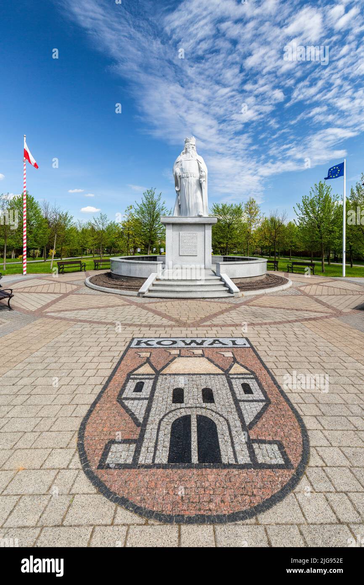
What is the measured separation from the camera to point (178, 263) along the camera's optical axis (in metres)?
15.9

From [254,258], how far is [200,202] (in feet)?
20.7

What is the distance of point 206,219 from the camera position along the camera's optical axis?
15.3 meters

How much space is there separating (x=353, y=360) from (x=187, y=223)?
11430 mm

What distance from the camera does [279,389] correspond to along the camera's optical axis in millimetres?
4594

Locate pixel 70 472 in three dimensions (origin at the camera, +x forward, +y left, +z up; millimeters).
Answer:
(2947, 1159, -1878)

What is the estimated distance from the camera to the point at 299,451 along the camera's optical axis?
128 inches

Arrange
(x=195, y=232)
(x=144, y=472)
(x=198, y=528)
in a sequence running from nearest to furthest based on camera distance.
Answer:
(x=198, y=528), (x=144, y=472), (x=195, y=232)

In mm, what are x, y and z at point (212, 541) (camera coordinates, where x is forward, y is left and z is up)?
(2234, -244, -1968)

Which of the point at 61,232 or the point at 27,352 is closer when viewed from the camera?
the point at 27,352

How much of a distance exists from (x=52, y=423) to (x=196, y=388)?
2.17 m

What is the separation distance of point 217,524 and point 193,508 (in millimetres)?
250

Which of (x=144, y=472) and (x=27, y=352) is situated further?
(x=27, y=352)

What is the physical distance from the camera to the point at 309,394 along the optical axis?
4.47 m

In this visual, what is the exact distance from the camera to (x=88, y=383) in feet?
15.8

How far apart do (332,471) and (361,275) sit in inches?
968

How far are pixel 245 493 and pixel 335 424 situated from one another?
71.3 inches

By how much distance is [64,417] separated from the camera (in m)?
3.89

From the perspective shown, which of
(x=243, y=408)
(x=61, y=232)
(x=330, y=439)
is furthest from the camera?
(x=61, y=232)

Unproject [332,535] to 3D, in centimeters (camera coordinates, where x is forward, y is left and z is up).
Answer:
(231, -123, -198)

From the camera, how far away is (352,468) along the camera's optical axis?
118 inches

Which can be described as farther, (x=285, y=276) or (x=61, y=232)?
(x=61, y=232)

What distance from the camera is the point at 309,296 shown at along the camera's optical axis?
43.3 ft
